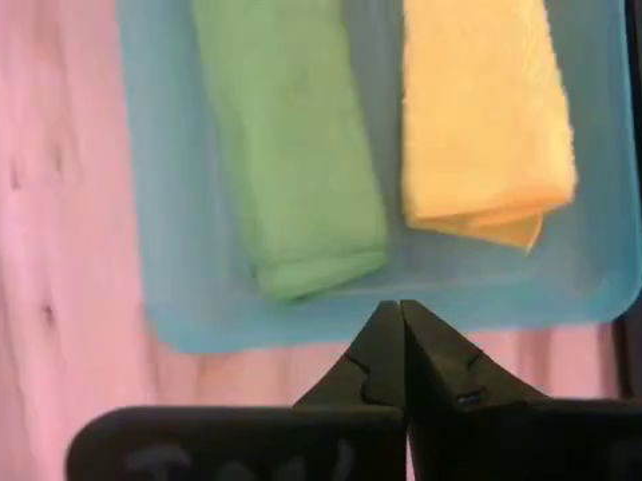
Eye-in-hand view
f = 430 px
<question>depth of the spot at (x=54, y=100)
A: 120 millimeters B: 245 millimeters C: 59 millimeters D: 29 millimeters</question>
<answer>B</answer>
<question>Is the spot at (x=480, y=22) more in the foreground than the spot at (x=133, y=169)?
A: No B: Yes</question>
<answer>B</answer>
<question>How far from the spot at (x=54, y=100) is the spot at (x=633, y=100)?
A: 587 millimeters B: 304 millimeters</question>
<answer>B</answer>
